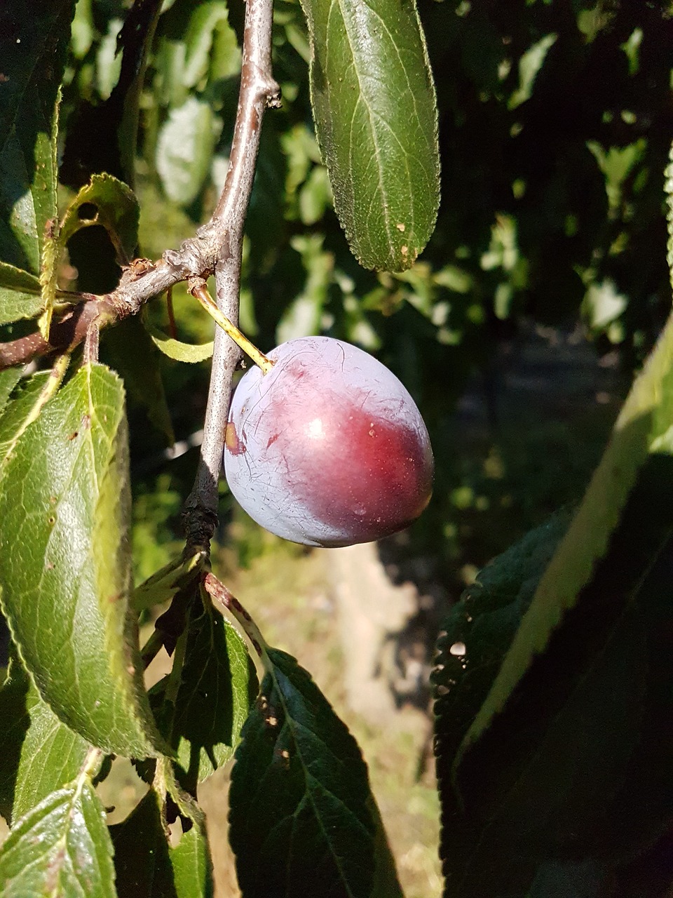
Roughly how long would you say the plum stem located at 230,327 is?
2.1 cm
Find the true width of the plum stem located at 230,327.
0.2 cm
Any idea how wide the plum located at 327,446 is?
3.7 cm
